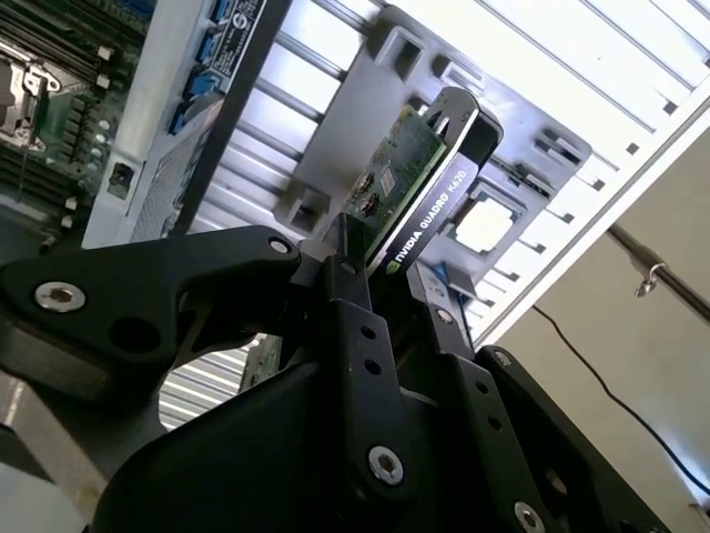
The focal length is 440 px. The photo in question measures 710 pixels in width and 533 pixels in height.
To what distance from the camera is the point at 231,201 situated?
41.6 centimetres

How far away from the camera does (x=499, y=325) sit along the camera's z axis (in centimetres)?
49.5

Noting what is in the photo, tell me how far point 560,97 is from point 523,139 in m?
0.044

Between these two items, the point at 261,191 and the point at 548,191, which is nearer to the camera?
the point at 548,191

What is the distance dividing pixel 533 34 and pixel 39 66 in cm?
38.1

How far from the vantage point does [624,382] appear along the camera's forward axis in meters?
1.780

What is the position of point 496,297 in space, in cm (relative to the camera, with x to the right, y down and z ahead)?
(15.4, 3.4, 47.3)

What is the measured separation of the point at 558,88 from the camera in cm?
36.1

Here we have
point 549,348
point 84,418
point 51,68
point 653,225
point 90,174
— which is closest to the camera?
point 84,418

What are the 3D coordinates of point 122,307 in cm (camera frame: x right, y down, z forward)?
(-3.7, 0.7, 6.9)

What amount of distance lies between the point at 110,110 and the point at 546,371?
1771 mm

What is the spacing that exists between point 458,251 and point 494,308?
9.2cm

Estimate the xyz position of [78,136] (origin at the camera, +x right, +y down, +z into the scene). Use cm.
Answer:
(-22.7, -10.7, 35.8)

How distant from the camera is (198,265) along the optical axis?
0.087 m

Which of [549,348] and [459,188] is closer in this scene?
[459,188]

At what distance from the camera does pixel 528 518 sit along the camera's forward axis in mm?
65

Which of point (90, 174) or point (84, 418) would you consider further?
point (90, 174)

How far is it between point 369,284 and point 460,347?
0.035 metres

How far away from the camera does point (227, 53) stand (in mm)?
330

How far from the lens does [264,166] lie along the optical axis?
1.303 feet

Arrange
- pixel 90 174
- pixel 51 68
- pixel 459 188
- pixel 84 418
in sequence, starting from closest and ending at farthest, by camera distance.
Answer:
pixel 84 418 → pixel 459 188 → pixel 51 68 → pixel 90 174

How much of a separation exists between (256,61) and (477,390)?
320 millimetres

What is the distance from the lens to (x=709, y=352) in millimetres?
1710
